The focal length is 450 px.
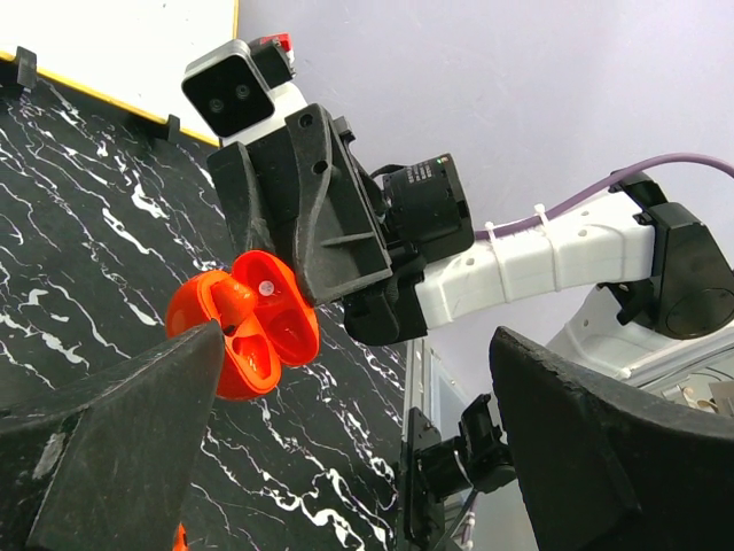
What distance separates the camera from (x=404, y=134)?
650mm

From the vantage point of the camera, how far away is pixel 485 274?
35.1 cm

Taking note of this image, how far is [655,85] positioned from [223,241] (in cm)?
58.1

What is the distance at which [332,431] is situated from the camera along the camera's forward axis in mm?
480

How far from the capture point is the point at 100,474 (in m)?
0.082

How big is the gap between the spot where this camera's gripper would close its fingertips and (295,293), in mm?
31

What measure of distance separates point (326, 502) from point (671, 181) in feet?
2.064

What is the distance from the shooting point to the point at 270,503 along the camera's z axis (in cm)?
36.4

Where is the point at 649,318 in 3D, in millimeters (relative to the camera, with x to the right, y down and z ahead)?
(239, 33, 366)

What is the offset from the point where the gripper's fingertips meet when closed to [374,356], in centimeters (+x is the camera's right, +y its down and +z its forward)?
(2.5, 9.3, 50.1)

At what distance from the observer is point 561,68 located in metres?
0.582

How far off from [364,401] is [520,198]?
0.375 metres

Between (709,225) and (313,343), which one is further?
(709,225)

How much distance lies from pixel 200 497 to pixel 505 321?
60.9cm

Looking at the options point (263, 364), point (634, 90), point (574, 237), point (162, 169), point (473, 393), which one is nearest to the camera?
point (263, 364)

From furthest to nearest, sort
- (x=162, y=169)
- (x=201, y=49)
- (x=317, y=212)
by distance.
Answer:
1. (x=201, y=49)
2. (x=162, y=169)
3. (x=317, y=212)

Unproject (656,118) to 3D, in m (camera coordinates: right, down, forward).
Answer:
(0.398, -0.213, 0.594)

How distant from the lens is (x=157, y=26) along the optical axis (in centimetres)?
47.6

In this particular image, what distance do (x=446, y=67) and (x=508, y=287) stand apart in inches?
14.97

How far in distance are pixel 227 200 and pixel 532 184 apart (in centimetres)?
54.1

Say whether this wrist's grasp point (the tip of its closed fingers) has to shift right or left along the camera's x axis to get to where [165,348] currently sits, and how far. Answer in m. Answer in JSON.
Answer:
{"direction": "left", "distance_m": 0.049}

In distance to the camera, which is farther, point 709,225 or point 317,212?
point 709,225

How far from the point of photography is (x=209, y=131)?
545 millimetres

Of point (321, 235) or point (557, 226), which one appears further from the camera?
point (557, 226)

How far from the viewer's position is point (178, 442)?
4.54 inches

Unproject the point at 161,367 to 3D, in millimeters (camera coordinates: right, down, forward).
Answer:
(-47, 21, 106)

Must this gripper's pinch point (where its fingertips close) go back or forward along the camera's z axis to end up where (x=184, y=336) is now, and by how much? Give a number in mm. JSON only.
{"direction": "back", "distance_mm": 20}
